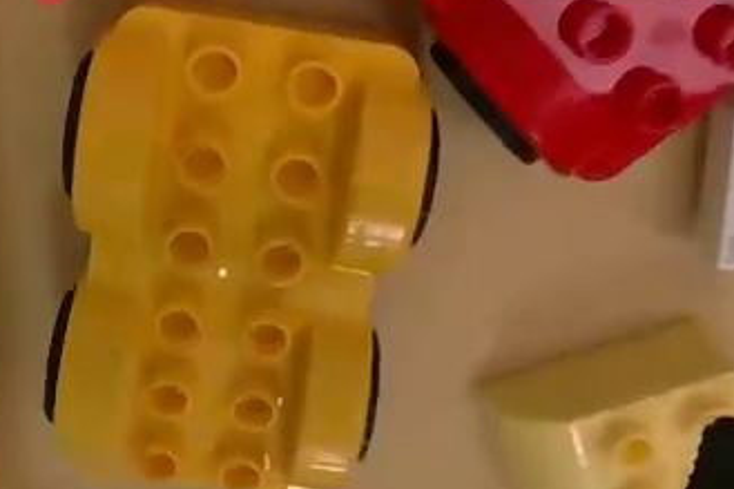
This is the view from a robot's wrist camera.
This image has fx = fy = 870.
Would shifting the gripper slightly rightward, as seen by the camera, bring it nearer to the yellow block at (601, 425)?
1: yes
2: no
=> 1
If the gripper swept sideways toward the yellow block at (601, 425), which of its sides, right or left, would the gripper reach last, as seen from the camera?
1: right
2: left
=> 1
